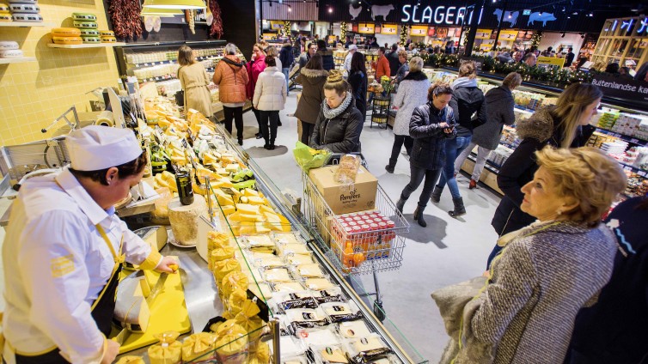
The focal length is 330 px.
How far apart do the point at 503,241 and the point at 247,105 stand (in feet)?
28.9

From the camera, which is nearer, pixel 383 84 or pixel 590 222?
pixel 590 222

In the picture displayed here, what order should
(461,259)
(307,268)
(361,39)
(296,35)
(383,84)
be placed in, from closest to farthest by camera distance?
(307,268) → (461,259) → (383,84) → (361,39) → (296,35)

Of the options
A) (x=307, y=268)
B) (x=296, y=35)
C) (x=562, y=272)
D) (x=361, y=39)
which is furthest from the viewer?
(x=296, y=35)

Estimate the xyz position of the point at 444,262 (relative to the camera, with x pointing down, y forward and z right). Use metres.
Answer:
(0.90, 3.70, 1.36)

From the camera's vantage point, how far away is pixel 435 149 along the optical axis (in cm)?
379

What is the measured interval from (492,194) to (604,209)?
4.44 metres

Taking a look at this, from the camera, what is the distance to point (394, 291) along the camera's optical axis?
3.23 meters

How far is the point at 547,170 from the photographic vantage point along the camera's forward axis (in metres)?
1.31

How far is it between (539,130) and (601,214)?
1.48 meters

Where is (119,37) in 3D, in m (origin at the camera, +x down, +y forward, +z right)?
(-2.67, 6.06, -3.76)

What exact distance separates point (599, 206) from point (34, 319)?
1962 millimetres

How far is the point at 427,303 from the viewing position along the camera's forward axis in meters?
3.11

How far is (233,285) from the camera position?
5.00 feet

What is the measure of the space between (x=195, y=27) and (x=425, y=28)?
607 inches

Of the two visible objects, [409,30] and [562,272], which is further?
[409,30]

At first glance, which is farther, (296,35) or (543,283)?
(296,35)

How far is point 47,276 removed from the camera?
1.01 m

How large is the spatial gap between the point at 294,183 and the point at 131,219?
10.2 feet

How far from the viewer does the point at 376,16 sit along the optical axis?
55.5 ft

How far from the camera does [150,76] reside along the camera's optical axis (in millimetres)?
6195

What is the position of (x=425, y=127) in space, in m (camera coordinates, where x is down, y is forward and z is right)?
(-0.61, 3.66, 1.13)

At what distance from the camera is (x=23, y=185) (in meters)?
1.12
